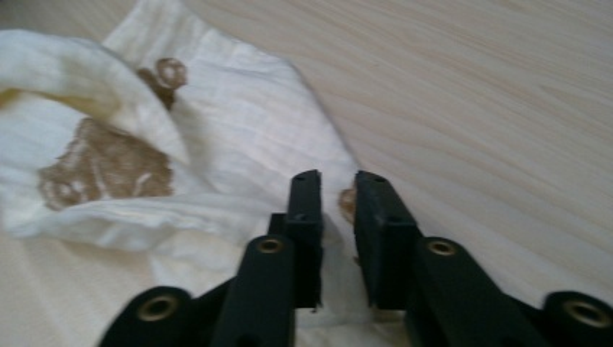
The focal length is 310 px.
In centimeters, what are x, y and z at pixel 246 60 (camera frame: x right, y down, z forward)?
(-3.6, -7.0, 19.0)

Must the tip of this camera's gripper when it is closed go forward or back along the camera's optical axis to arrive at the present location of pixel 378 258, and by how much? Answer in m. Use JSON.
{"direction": "back", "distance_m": 0.038}

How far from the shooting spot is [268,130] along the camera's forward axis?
15.7cm

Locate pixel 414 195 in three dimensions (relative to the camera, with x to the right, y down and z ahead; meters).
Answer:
(0.050, 0.010, 0.143)

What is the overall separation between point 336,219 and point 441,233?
4.9 cm

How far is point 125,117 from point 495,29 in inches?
8.44

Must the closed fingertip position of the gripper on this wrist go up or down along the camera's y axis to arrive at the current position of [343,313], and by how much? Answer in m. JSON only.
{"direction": "down", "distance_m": 0.034}

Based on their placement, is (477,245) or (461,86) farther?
(461,86)

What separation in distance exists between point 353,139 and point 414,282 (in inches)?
3.94

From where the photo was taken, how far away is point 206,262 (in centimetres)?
11.5

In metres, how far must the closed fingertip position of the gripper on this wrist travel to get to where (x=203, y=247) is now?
0.05

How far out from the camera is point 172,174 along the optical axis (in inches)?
5.07

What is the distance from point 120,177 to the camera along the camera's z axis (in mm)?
122

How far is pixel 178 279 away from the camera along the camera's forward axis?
0.12 metres

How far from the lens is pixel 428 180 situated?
146mm

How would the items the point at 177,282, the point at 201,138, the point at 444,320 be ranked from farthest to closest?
the point at 201,138 > the point at 177,282 > the point at 444,320

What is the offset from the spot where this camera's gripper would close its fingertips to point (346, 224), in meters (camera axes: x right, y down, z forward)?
(0.006, 0.011, 0.005)

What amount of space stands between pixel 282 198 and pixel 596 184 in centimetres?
13.8

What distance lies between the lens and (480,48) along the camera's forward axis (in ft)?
0.60

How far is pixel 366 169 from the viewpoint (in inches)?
5.97

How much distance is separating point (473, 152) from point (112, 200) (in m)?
0.16

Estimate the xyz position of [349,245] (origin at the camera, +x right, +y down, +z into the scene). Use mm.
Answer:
(15, 25, 111)

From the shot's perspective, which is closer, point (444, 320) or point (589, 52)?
point (444, 320)

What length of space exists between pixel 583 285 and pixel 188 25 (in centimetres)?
23.6

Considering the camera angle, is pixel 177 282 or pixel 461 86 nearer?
pixel 177 282

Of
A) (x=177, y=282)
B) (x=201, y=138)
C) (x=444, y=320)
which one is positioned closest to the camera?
(x=444, y=320)

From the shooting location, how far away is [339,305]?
0.10 meters
